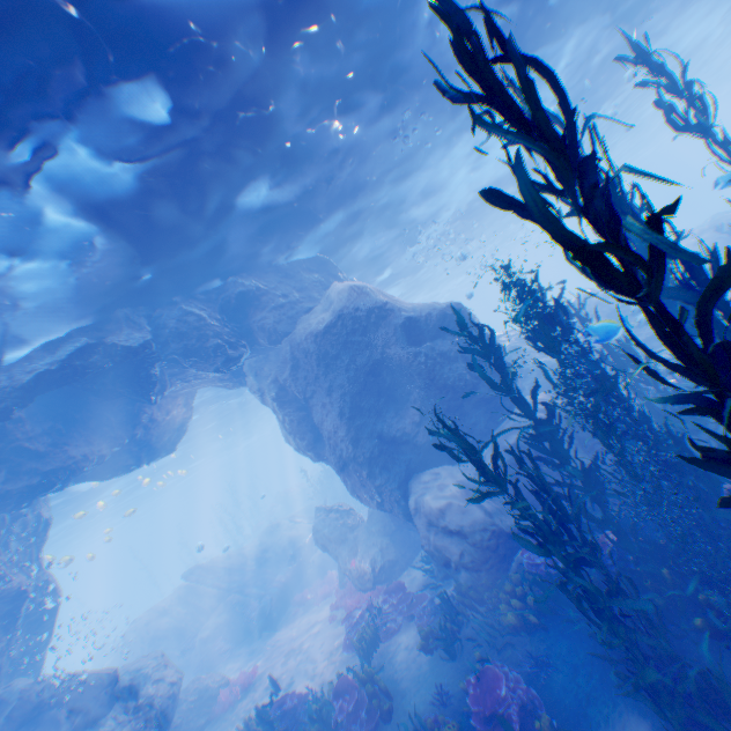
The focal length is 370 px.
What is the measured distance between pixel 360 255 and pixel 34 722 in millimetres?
20797

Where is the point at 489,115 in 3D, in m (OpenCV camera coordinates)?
(0.90, -1.82, 2.69)

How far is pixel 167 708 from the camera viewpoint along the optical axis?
12.0m

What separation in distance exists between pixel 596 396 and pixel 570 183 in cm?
482

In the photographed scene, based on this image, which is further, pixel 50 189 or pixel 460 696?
pixel 460 696

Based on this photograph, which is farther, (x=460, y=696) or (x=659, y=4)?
(x=659, y=4)

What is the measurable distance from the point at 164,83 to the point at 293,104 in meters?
2.96

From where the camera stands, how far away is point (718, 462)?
2821 mm

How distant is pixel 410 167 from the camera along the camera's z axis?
14537mm

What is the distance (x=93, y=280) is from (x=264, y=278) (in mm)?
5750

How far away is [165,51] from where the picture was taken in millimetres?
6010

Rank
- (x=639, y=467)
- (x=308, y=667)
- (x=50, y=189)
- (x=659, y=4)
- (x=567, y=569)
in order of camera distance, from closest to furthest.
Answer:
(x=567, y=569), (x=639, y=467), (x=50, y=189), (x=308, y=667), (x=659, y=4)

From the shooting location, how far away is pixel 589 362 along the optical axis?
657cm

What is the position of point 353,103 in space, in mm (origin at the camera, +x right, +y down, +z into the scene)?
(-322, -6804, 9627)

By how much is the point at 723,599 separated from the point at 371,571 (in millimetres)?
10637

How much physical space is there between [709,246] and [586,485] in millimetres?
21263

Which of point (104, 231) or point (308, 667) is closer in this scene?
point (104, 231)

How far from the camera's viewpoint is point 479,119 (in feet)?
7.67

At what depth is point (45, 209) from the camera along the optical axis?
7.05 m

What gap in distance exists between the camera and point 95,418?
13.1m

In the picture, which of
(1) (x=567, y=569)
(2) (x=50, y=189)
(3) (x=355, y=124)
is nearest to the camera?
(1) (x=567, y=569)

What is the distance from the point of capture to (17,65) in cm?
507

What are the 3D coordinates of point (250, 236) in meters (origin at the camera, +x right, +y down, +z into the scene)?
(-3.73, -4.17, 11.96)
